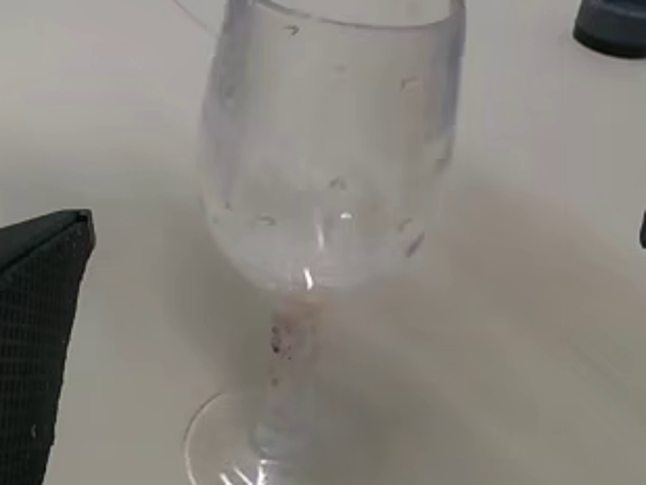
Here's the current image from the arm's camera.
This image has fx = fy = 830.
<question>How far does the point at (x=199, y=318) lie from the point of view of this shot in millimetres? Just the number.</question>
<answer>333</answer>
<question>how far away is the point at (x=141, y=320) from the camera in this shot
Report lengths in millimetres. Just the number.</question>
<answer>328</answer>
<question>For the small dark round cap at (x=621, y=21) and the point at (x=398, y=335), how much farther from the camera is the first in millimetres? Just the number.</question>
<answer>258</answer>
